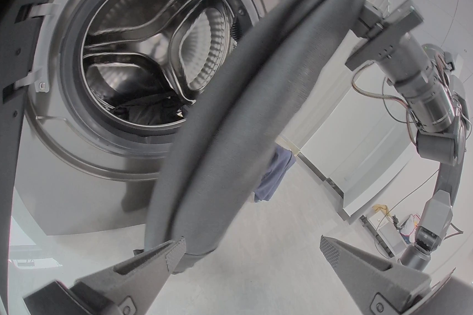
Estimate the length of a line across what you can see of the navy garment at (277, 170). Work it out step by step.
True span ≈ 28.3 cm
Edges: (263, 200), (287, 149)
Span in the image = sqrt((287 - 263)^2 + (200 - 149)^2) = 56 px
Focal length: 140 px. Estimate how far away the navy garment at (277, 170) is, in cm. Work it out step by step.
Depth = focal length * true span / span in the image = 140 * 28.3 / 56 = 70.8 cm
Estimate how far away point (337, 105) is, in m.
2.014
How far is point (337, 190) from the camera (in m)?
2.238
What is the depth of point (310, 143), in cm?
236.1
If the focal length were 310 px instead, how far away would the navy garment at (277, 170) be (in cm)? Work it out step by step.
Depth = focal length * true span / span in the image = 310 * 28.3 / 56 = 156.7 cm
